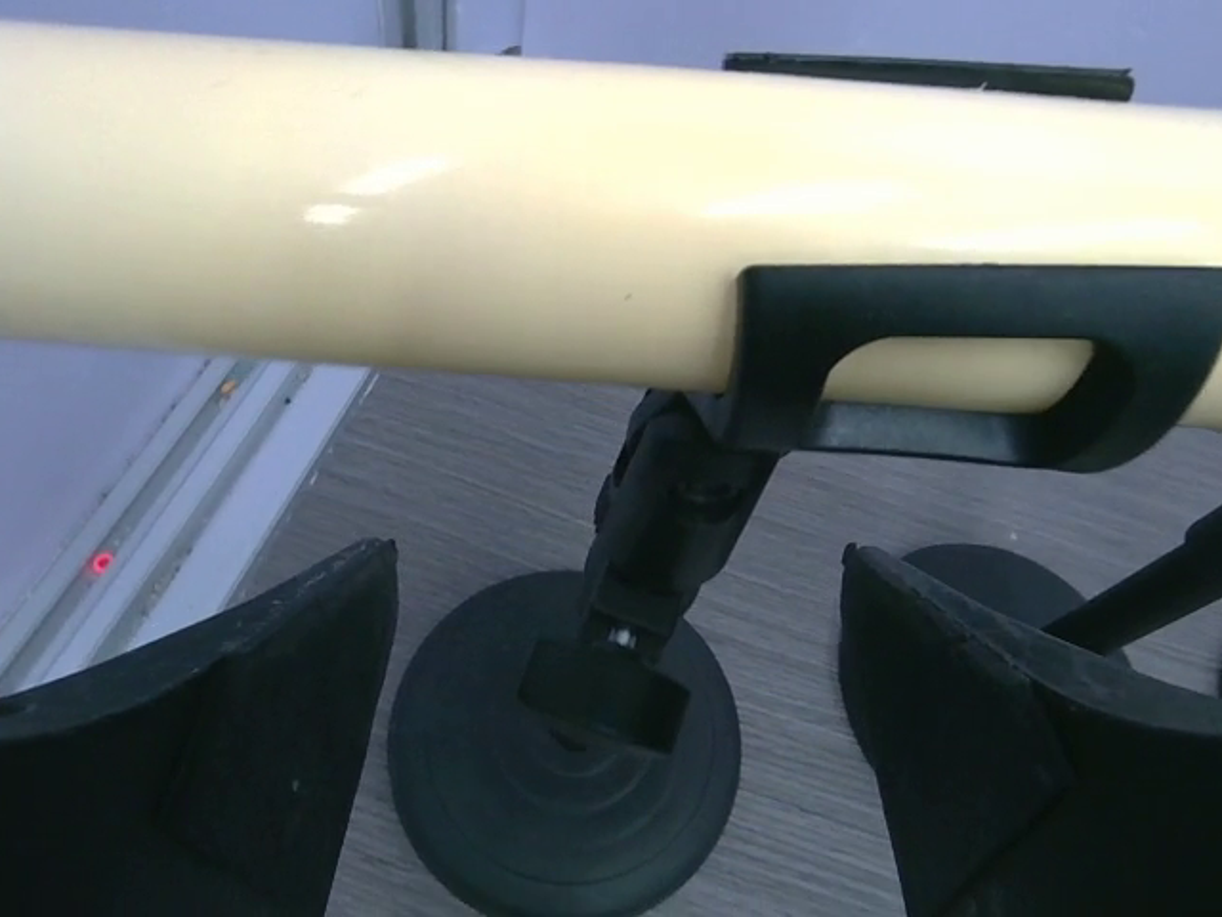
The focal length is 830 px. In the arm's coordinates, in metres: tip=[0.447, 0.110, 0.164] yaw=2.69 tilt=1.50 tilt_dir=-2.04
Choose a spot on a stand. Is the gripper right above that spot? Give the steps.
Stand: at (562, 721)
Where the gripper would land: (618, 562)
Offset right in the picture ≈ -0.008 m
Offset up in the picture ≈ -0.029 m
Picture right, in the arm's axes = (cos(yaw), sin(yaw)) = (cos(2.69), sin(2.69)) = (-0.900, 0.436)
Picture up, in the arm's axes = (-sin(yaw), cos(yaw)) = (-0.436, -0.900)
Move = offset right × picture right + offset up × picture up = -0.008 × (-0.900, 0.436) + (-0.029) × (-0.436, -0.900) = (0.020, 0.023) m
New position = tip + move = (0.447, 0.110) + (0.020, 0.023) = (0.467, 0.133) m
Length of the move = √(0.020² + 0.023²) = 0.030 m
Lined up (within 0.02 m)? 0.030 ≥ 0.02, so no
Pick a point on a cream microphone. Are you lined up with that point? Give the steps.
Cream microphone: at (128, 190)
Where the gripper would land: (618, 562)
Offset right in the picture ≈ -0.056 m
Offset up in the picture ≈ -0.013 m, after correcting for the viewing angle (in raw pixels, the point is above the landing spot)
Picture right, in the arm's axes = (cos(yaw), sin(yaw)) = (cos(2.69), sin(2.69)) = (-0.900, 0.436)
Picture up, in the arm's axes = (-sin(yaw), cos(yaw)) = (-0.436, -0.900)
Move = offset right × picture right + offset up × picture up = -0.056 × (-0.900, 0.436) + (-0.013) × (-0.436, -0.900) = (0.056, -0.013) m
New position = tip + move = (0.447, 0.110) + (0.056, -0.013) = (0.503, 0.097) m
Length of the move = √(0.056² + (-0.013)²) = 0.057 m
Lined up (within 0.02 m)? 0.057 ≥ 0.02, so no
